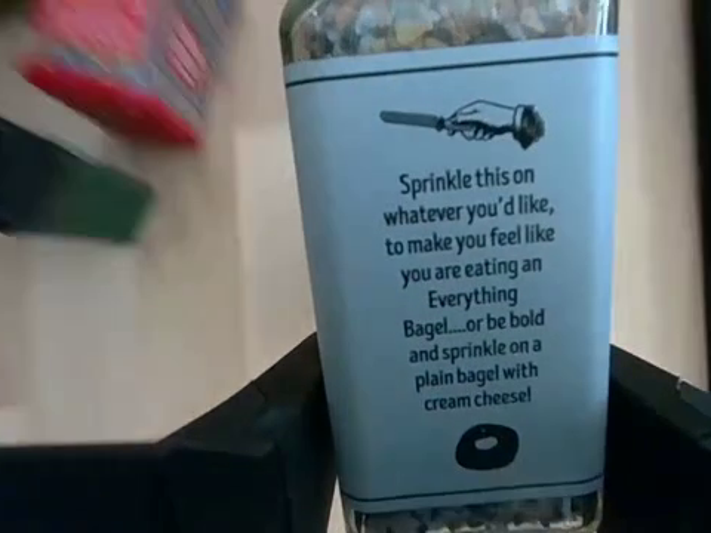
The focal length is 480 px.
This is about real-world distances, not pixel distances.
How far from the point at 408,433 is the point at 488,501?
0.02 metres

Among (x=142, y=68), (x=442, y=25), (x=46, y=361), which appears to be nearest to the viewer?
(x=442, y=25)

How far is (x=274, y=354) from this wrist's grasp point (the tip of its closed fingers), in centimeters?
14.0

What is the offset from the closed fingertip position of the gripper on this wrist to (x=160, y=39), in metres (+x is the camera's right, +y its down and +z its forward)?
(-0.088, -0.099, 0.068)

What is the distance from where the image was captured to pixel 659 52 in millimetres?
248

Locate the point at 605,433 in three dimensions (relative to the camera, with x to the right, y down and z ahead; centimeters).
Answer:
(3.7, 2.5, 6.9)

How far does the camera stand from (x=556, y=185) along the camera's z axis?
5.9 cm

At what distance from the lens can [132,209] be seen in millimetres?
219

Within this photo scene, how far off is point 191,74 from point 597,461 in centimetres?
20.0

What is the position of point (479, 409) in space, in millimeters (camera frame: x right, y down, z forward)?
(18, 20, 68)

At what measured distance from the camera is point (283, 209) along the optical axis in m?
0.23

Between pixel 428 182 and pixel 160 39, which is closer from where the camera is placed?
pixel 428 182

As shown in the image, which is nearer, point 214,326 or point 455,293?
point 455,293

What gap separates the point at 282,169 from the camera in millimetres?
234

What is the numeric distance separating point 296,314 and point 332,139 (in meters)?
0.18

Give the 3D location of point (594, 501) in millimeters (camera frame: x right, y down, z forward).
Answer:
(37, 36, 71)

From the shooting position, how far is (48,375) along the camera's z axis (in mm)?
227

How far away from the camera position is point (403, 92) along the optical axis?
5.7cm

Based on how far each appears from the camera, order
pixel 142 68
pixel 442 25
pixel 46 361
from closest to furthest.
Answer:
pixel 442 25
pixel 142 68
pixel 46 361

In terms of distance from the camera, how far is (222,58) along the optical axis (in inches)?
9.08

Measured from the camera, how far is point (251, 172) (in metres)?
0.23

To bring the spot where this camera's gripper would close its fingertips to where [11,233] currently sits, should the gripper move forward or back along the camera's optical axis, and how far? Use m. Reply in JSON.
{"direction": "forward", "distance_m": 0.045}

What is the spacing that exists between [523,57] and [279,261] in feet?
0.62

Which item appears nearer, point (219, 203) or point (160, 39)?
point (160, 39)

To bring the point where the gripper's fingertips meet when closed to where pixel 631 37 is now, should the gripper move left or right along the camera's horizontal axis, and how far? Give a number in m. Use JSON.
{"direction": "right", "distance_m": 0.130}

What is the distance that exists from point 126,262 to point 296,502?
0.623ft

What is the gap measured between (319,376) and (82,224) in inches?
5.79
